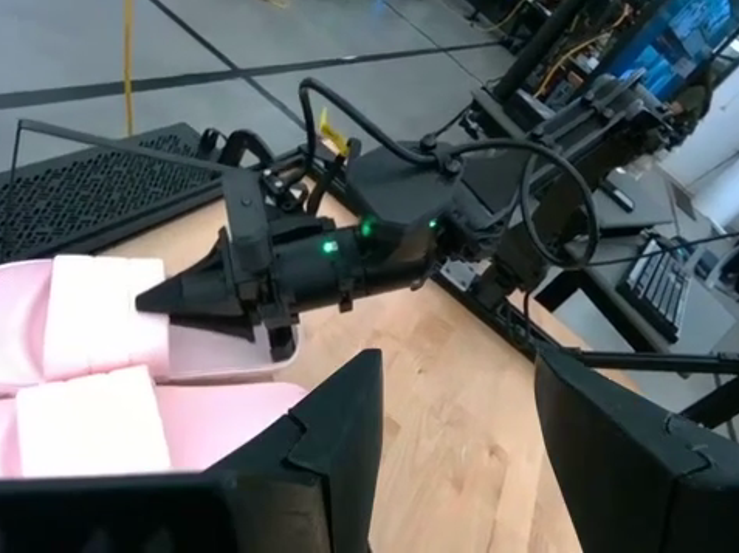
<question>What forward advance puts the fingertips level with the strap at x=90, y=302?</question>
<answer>21.9 centimeters</answer>
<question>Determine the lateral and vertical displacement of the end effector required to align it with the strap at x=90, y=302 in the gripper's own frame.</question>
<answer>23.4 centimeters left / 7.7 centimeters down</answer>
